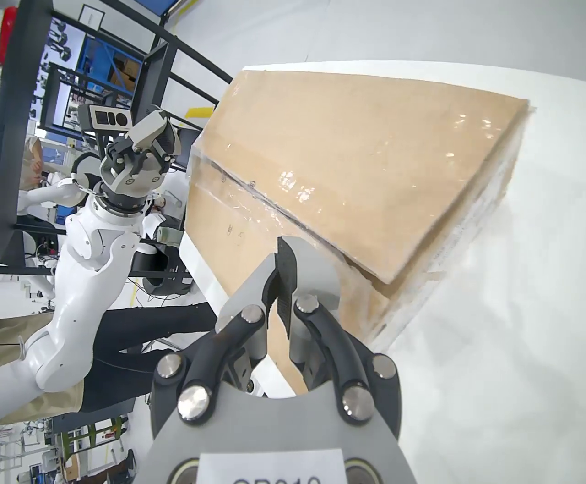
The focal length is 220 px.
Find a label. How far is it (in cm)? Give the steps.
Location: (304, 466)
Endpoints: (198, 466), (344, 466)
Apparent size = 344 - 198 = 146 px
Actual size ≈ 3.3 cm
Depth = focal length · actual size / apparent size = 220 · 3.3 / 146 = 5.0 cm
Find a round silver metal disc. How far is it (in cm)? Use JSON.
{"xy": [194, 398], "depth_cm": 5.8}
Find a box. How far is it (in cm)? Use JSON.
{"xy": [389, 173], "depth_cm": 13.6}
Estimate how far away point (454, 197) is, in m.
0.112
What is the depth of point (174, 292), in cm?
150.6
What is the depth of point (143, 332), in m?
0.880
